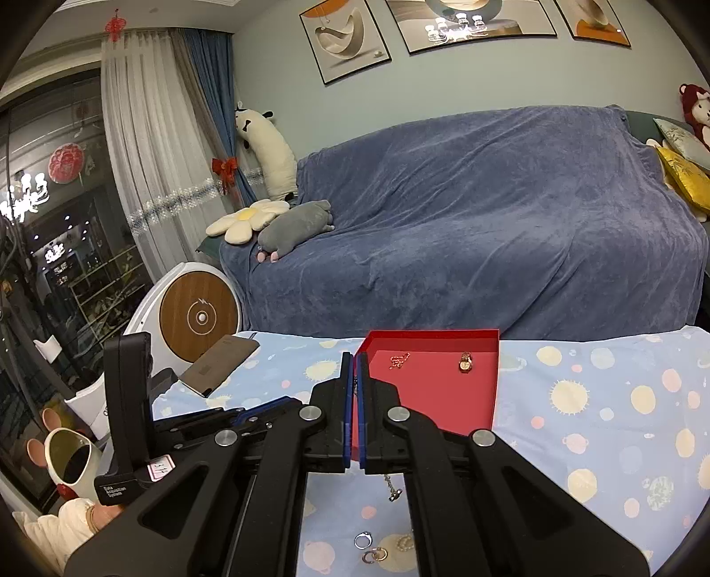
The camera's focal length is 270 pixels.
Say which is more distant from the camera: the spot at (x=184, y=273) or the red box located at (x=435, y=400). The spot at (x=184, y=273).
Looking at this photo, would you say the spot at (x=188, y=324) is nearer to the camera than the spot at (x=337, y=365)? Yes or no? No.
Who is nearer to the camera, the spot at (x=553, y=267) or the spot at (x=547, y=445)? The spot at (x=547, y=445).
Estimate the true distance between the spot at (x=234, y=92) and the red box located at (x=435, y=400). 255.5 cm.
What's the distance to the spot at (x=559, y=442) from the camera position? 23.2 cm.
